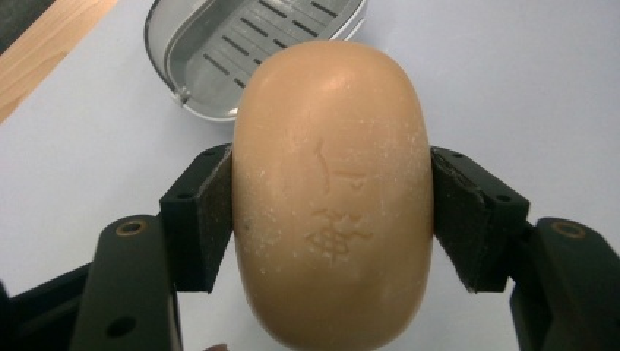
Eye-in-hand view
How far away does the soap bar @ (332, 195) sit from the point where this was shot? 7.7 cm
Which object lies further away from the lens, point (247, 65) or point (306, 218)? point (247, 65)
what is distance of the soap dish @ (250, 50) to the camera 19.8 cm
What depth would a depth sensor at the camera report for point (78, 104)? 22.6 cm
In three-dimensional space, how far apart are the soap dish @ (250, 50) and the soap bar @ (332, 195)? 15.2 cm
